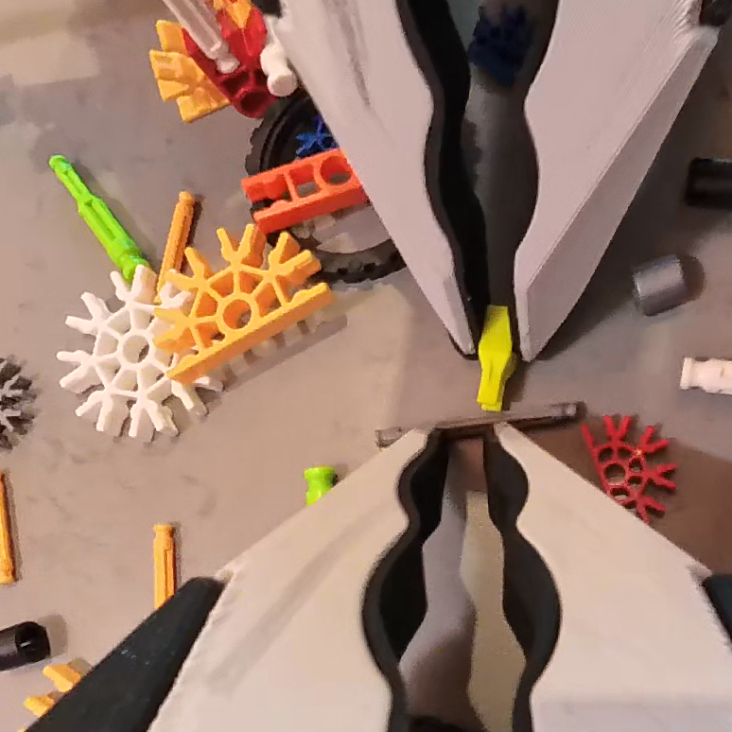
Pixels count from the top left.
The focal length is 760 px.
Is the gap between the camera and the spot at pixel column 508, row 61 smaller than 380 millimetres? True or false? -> true
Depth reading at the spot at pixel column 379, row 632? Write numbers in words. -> eighty-four millimetres
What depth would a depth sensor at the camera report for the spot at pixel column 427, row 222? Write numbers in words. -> one hundred thirty-four millimetres
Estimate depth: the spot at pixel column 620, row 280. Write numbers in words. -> one hundred fifty-three millimetres
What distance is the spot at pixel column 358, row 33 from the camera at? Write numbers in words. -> one hundred twenty-two millimetres
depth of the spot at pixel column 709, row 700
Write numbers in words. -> sixty-nine millimetres
